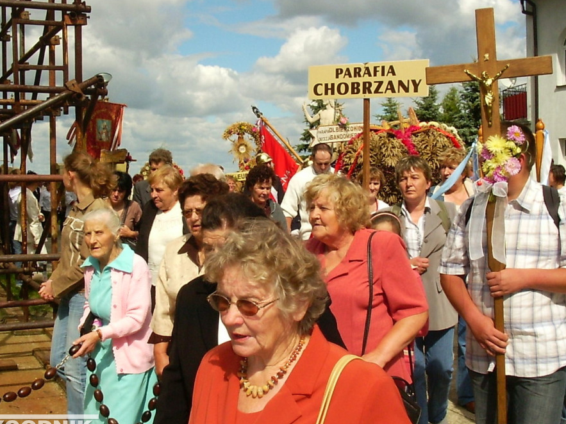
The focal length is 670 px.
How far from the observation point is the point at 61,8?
6.15m

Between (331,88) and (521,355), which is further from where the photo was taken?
(331,88)

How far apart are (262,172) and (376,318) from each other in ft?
9.57

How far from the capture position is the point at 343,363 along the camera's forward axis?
2.00 metres

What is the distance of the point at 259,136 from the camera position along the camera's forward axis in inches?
462

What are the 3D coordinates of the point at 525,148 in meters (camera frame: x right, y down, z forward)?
(1.12, -0.29, 3.07)

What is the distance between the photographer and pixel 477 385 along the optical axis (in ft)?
10.6

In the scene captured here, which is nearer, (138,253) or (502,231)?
(502,231)

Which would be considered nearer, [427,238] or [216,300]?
[216,300]

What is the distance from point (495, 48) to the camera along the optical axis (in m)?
3.50

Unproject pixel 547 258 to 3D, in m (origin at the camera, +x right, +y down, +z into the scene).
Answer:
(1.21, 0.21, 3.04)

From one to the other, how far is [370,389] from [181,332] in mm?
1020

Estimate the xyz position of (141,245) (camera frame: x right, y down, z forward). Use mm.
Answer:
(-1120, 266, 5286)

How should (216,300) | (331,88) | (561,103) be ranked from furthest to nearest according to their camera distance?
(561,103) > (331,88) > (216,300)

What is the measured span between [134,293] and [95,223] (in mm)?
491

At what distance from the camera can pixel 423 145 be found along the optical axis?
7472 millimetres

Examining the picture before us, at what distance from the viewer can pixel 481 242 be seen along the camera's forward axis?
10.3 ft

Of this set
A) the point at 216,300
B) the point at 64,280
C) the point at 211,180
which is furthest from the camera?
the point at 64,280

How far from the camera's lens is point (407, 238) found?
487cm

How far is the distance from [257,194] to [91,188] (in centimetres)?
150

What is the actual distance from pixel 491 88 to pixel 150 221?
9.70ft

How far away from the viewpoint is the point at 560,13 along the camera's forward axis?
788 inches

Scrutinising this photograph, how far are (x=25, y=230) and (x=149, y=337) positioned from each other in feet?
11.5
